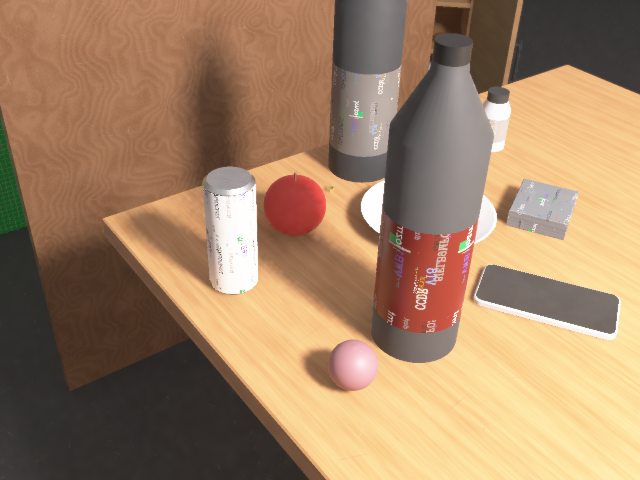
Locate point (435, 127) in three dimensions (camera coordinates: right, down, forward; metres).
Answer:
(0.092, -0.090, 0.592)

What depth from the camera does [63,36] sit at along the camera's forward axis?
1.142 m

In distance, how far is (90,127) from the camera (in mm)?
1245

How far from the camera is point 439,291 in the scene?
0.678m

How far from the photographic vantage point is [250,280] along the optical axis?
0.800 metres

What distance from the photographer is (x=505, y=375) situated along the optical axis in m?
0.720

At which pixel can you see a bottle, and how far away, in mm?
(431, 208), 624 mm

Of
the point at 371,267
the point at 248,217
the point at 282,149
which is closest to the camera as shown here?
the point at 248,217

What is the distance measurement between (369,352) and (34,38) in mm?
762

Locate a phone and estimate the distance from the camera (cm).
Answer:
(548, 301), 79.9 cm

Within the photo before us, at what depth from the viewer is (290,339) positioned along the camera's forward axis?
2.467ft

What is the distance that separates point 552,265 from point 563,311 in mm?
92

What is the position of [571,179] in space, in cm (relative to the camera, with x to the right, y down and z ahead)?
(34.7, -8.3, 102.5)

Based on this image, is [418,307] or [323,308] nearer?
[418,307]

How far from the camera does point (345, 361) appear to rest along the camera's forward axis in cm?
67.1

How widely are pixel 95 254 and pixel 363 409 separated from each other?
2.768ft

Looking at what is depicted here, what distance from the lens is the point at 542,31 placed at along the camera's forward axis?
3.269 m

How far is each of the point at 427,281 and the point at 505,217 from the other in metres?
0.314

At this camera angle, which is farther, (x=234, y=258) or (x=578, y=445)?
(x=234, y=258)
